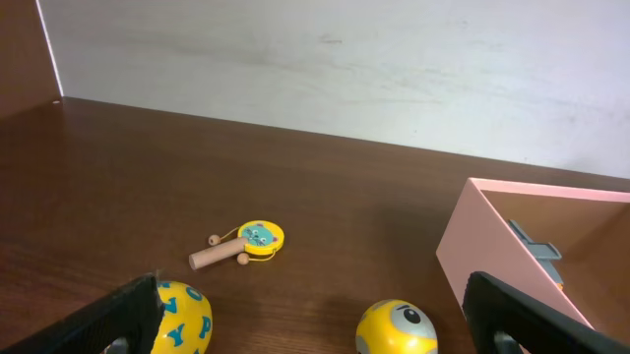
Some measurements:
Input: To slide the yellow one-eyed egg at x=395, y=329 toward the wooden handle, which way do I push it, right or left, from the camera's view?
Output: left
Input: If you crop this photo from the top edge downward, is the wooden handle the last of the two to be cut away, compared with the yellow one-eyed egg at x=395, y=329?
Output: no
Input: From the camera's view, would pushing the wooden handle on its left side make it slide toward the yellow one-eyed egg at x=395, y=329?
Output: yes
Input: After mirroring the image left-to-right, which would appear higher, the wooden handle or the yellow one-eyed egg at x=395, y=329?
Output: the wooden handle
